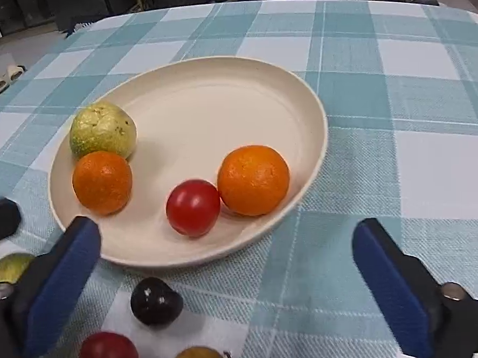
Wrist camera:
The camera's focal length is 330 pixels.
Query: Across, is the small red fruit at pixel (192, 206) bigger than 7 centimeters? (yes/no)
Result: No
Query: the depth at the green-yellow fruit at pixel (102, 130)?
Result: 20.9 centimeters
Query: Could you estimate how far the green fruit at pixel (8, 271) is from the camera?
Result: 13.1 centimeters
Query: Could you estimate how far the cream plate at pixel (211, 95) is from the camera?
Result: 27.6 centimeters
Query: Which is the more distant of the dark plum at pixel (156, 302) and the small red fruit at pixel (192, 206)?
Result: The small red fruit
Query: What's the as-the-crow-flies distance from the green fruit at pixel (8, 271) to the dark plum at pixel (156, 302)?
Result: 7.9 centimeters
